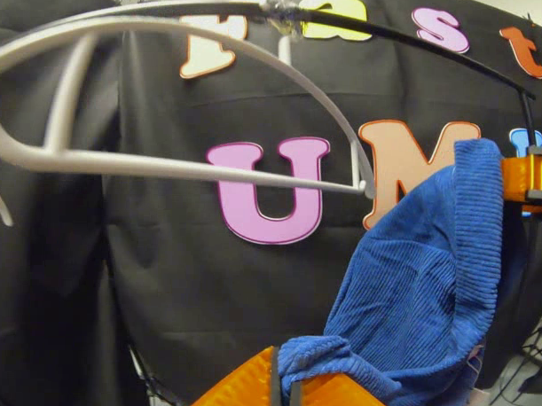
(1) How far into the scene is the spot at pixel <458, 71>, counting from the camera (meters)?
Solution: 0.609 meters.
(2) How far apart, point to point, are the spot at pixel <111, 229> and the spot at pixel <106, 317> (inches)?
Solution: 11.9 inches.
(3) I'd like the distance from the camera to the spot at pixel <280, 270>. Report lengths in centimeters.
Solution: 67.2 centimeters.
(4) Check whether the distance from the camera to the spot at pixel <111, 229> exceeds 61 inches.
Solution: No.
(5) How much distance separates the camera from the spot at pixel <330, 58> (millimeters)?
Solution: 629 millimeters.
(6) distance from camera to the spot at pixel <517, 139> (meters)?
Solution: 0.579 meters.
